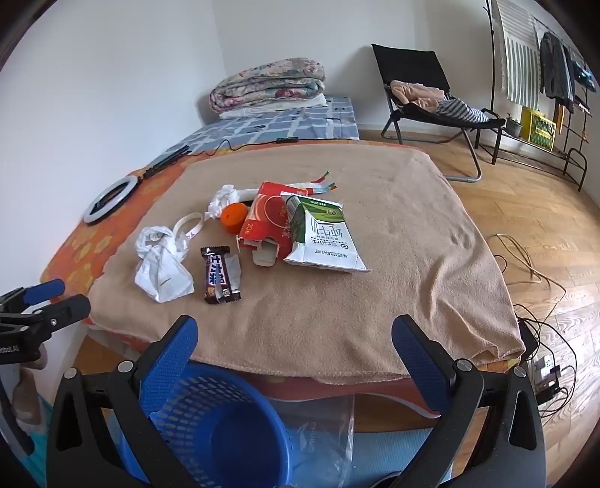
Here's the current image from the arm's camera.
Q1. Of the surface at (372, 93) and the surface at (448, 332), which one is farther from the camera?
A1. surface at (372, 93)

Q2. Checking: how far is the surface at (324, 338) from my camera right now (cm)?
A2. 21.5

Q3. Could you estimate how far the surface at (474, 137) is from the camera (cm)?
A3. 131.9

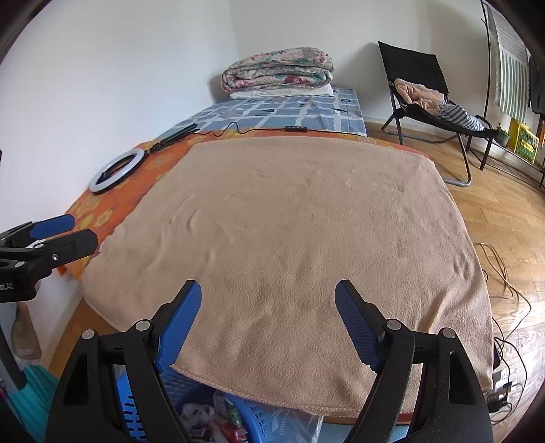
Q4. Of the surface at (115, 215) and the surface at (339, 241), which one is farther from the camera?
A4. surface at (115, 215)

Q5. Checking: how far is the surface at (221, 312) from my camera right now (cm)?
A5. 21.6

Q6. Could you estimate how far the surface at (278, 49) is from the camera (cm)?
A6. 125.6

